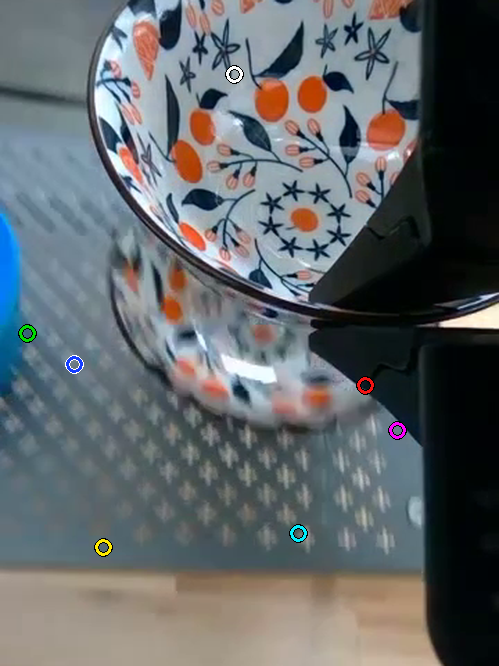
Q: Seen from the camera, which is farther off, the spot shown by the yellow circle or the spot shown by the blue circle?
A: spot shown by the blue circle
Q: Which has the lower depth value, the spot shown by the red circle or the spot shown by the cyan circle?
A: spot shown by the red circle
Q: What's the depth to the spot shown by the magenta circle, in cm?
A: 33.9
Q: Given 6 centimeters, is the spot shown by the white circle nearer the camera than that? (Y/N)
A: N
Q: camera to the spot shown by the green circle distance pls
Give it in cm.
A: 34.5
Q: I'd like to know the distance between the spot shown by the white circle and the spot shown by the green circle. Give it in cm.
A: 27.1
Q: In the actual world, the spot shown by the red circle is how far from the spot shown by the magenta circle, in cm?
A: 28.9
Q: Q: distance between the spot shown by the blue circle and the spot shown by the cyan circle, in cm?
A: 20.4
